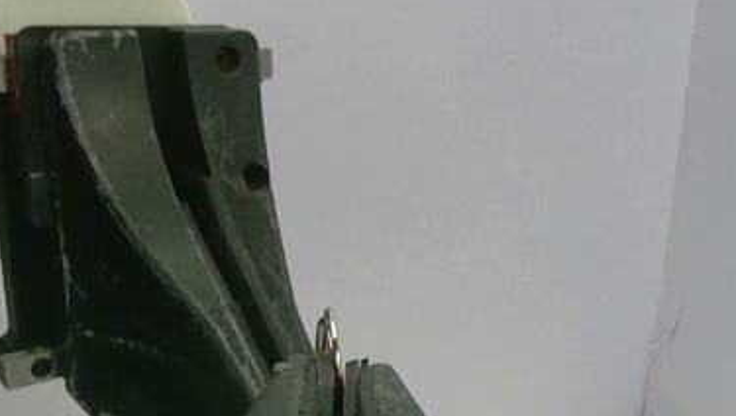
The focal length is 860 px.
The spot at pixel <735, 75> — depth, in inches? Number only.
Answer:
35.0
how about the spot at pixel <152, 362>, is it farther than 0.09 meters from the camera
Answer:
Yes.
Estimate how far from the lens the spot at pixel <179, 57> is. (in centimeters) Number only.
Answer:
22.2
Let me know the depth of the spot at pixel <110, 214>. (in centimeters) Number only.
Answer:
21.5
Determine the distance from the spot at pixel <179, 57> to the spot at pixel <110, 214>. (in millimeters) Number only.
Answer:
44
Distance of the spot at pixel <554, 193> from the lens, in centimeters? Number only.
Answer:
90.0
